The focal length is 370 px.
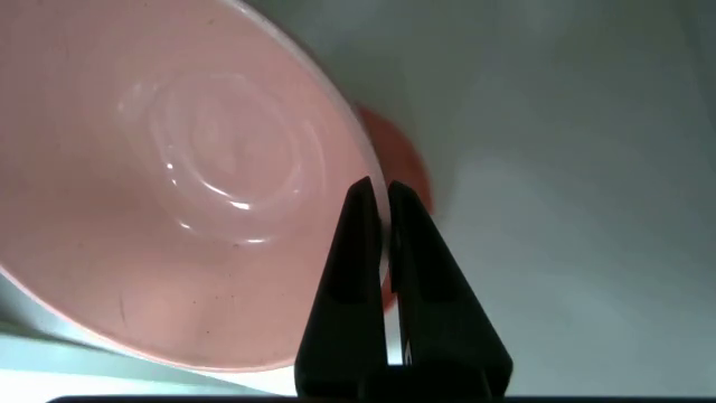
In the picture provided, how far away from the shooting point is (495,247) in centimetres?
17.5

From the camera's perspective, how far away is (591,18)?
20.8 centimetres

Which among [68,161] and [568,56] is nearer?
[68,161]

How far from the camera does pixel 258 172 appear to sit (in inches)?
6.63

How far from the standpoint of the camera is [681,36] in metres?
0.196

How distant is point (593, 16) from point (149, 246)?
27.0 centimetres

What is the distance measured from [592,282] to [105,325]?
0.212 metres

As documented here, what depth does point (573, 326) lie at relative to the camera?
0.157 m

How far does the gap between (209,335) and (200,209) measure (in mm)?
60

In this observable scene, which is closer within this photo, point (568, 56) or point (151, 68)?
point (151, 68)

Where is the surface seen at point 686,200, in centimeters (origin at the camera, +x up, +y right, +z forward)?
(0.0, 15.0, 16.4)

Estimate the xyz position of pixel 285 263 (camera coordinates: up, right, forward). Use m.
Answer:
(-0.030, -0.033, 0.169)

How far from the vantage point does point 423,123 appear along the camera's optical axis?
20.7 cm

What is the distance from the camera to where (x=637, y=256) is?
16.0 cm

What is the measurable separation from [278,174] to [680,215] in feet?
0.601

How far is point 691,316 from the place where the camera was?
14.9 cm

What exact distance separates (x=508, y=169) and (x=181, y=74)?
0.523 ft

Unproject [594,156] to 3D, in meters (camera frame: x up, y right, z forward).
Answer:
(0.022, 0.119, 0.181)

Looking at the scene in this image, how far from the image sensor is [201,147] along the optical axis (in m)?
0.167
